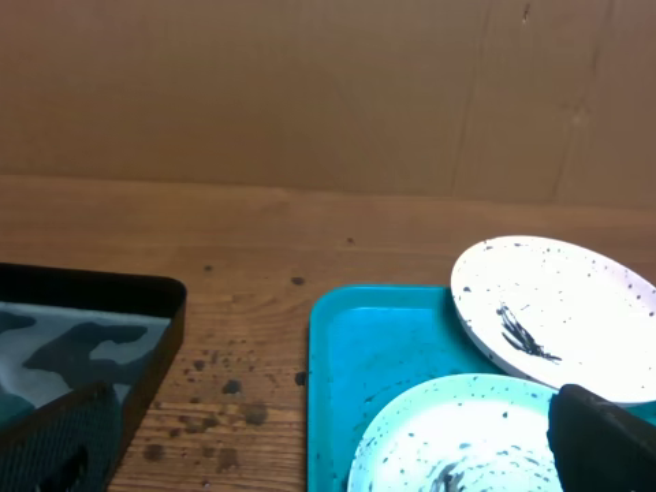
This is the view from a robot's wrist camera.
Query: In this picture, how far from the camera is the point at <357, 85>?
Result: 537 millimeters
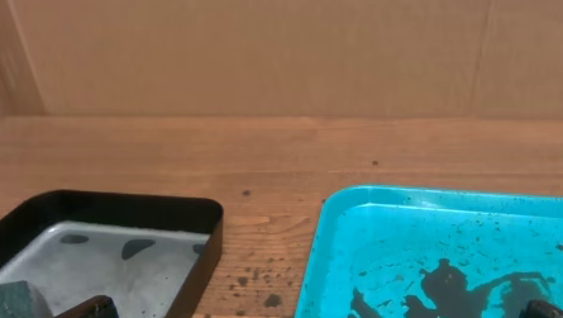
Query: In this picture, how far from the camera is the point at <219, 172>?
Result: 490 millimeters
